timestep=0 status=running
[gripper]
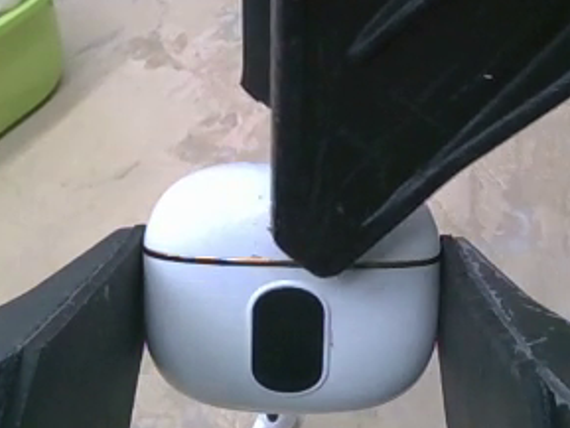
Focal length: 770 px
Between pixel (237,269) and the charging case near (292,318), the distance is 0.5 in.
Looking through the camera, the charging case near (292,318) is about 5.2 in away.
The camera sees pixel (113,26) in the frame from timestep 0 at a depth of 24.4 in.
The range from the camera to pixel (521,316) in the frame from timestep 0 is 4.1 in.
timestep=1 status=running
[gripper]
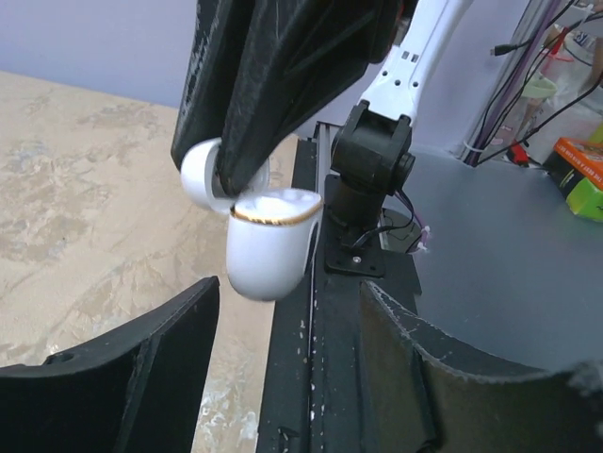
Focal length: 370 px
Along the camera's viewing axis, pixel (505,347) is 14.9 in out.
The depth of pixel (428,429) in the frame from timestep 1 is 2.6 in.
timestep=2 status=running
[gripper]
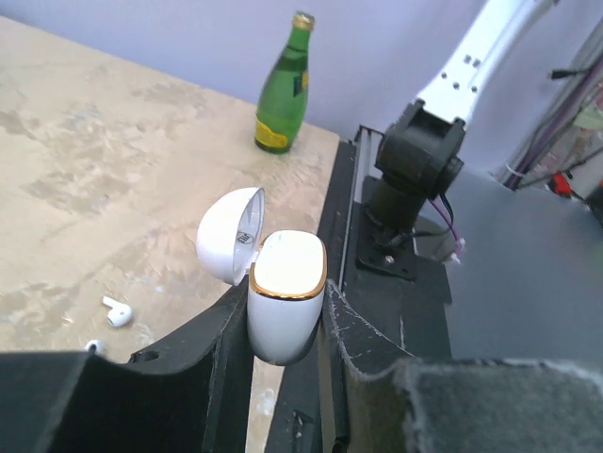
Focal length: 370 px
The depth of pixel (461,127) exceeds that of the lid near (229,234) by 10.5 in.
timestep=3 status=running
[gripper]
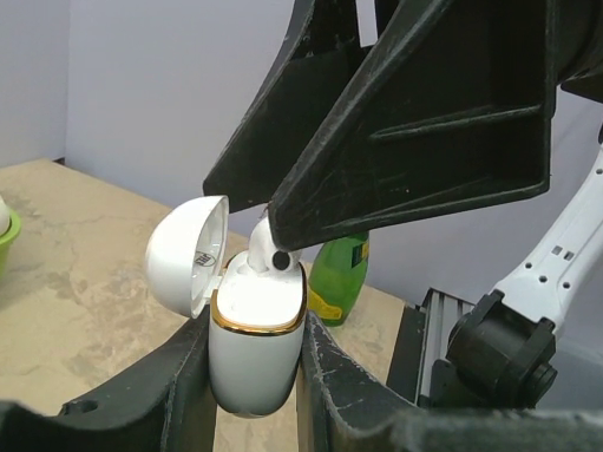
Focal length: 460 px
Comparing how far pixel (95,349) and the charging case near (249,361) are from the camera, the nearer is the charging case near (249,361).
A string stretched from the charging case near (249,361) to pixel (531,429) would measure 2.9 in.
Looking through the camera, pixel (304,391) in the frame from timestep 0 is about 5.3 in away.
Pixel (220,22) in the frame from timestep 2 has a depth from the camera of 24.9 in.
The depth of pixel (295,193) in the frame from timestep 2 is 19.3 in.
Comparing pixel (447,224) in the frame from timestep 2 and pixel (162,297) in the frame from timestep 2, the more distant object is pixel (447,224) in the frame from timestep 2.
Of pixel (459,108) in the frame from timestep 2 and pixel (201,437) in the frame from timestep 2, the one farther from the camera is pixel (459,108) in the frame from timestep 2.
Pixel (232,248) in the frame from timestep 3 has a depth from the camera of 28.1 in.
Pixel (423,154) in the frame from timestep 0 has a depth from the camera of 4.4 in.
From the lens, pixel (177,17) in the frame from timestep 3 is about 29.1 in away.
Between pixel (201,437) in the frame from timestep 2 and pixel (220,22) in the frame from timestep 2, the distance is 27.8 in.
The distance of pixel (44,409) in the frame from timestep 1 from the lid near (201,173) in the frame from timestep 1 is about 2.7 in.
